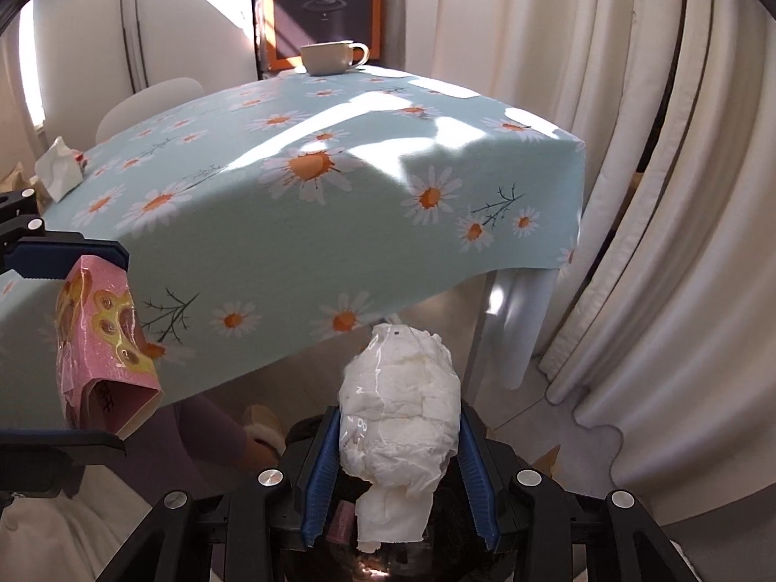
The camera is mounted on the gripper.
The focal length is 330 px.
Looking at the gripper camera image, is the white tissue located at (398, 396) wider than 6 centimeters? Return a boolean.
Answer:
false
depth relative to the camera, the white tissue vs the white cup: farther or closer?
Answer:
closer
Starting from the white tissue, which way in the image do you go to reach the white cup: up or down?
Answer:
up
